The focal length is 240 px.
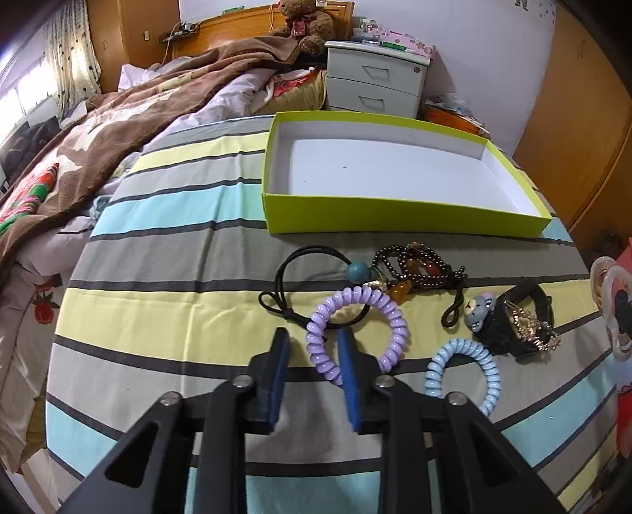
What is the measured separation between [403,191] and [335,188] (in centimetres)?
6.1

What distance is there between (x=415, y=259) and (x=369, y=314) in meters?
0.048

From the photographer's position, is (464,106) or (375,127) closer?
(375,127)

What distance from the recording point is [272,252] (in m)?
0.155

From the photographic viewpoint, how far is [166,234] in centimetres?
16.3

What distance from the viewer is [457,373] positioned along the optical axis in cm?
11.4

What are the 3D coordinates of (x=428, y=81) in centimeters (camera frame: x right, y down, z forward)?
(60.2, -98.5, 85.6)

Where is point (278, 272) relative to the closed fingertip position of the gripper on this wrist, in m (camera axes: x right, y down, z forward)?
(-0.019, -0.035, 0.006)

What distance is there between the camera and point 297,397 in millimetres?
109

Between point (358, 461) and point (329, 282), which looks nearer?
point (358, 461)

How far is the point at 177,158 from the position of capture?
227mm

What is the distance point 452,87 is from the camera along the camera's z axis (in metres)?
0.828

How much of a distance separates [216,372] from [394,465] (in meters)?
0.099

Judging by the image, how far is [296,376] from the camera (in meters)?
0.115

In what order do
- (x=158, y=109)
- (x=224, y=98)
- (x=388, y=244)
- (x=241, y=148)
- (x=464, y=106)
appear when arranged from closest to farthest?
(x=388, y=244) < (x=241, y=148) < (x=224, y=98) < (x=158, y=109) < (x=464, y=106)

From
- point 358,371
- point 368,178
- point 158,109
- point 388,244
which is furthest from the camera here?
point 158,109

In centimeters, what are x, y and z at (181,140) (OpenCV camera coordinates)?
(-17.4, -17.5, 25.4)

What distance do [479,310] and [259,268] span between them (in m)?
0.138

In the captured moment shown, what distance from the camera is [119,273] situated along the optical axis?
143 mm

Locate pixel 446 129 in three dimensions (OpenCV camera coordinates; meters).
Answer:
(0.165, -0.176, 0.229)

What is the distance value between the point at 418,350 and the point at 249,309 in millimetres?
99

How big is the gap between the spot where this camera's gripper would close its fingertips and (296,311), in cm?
1.6

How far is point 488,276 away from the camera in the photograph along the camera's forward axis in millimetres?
150

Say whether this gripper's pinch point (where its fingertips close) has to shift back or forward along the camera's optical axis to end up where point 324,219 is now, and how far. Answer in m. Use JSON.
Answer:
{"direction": "forward", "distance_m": 0.022}

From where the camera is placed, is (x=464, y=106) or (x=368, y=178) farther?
(x=464, y=106)

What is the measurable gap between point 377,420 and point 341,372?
0.037 m

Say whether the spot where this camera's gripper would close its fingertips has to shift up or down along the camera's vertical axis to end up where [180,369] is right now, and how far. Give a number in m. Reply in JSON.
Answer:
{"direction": "down", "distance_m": 0.019}
